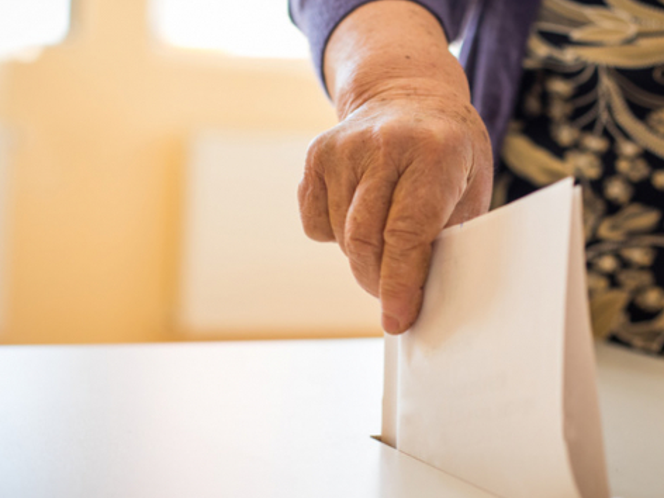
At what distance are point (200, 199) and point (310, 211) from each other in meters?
2.61

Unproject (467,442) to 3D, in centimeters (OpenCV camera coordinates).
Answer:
(6, 9, 38)

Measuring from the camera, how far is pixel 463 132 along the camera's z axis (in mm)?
418

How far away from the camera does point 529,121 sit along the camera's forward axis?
74 centimetres

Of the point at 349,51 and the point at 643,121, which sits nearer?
the point at 349,51

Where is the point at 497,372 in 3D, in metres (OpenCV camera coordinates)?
(0.07, 0.05, 0.35)

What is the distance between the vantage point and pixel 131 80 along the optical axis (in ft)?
9.95

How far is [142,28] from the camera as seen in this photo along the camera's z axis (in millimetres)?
3003

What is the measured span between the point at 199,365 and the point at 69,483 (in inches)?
9.6

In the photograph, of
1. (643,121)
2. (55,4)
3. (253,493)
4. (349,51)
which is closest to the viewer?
(253,493)

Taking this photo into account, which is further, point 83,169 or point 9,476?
point 83,169

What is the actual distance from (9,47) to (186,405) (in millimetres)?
2773

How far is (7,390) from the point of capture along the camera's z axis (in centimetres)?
54

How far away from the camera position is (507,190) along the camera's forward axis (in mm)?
753

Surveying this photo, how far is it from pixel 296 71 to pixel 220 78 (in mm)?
287

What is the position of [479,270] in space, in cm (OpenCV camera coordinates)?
(7, 1, 37)

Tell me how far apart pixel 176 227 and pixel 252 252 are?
297 mm

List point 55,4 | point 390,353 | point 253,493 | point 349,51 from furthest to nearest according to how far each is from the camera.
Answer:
point 55,4, point 349,51, point 390,353, point 253,493

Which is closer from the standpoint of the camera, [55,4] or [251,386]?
[251,386]

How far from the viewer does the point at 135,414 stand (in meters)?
0.49

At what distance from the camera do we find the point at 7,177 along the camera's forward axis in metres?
2.96

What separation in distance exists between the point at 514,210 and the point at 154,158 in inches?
112

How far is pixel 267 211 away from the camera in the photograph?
3043mm
